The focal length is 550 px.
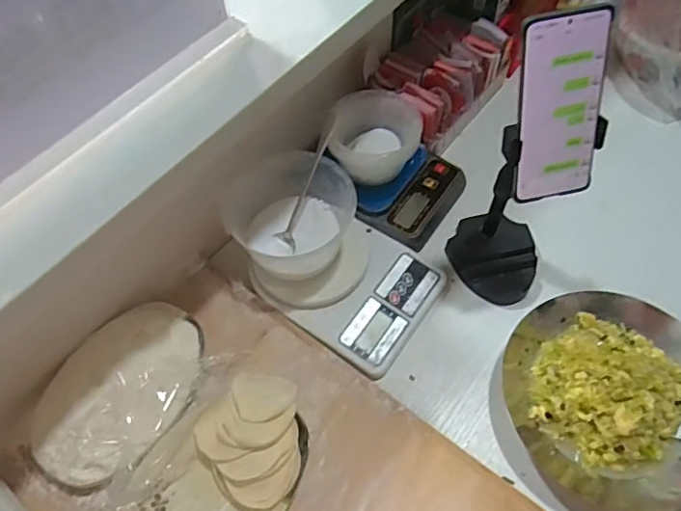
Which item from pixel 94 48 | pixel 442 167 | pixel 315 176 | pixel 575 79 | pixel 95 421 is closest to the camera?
pixel 94 48

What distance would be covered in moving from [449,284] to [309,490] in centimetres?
29.2

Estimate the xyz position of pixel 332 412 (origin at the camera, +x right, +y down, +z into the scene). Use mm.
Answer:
(-9, 166, 579)

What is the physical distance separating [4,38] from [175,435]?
383 mm

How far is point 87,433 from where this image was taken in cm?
53.5

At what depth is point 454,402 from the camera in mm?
609

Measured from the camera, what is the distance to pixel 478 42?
0.791 metres

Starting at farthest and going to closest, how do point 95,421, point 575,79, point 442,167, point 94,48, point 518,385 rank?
1. point 442,167
2. point 518,385
3. point 95,421
4. point 575,79
5. point 94,48

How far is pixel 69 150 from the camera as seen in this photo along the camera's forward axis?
42.0cm

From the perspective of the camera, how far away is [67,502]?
55.0 cm

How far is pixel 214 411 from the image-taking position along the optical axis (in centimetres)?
56.3

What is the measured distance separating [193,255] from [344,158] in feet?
0.733

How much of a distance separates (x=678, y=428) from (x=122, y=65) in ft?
2.061

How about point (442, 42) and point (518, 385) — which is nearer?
point (518, 385)

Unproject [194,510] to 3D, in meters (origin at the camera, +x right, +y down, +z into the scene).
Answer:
(-0.142, 0.249, 0.534)

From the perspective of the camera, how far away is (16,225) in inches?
15.55

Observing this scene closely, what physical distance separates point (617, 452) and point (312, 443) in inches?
11.93

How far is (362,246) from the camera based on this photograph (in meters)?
0.679

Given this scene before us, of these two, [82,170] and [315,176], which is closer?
[82,170]

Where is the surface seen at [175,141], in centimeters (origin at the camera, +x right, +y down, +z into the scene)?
(-13.0, -9.0, 43.0)

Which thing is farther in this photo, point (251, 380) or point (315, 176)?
point (315, 176)

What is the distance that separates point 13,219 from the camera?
39.6 centimetres

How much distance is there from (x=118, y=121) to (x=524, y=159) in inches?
13.53
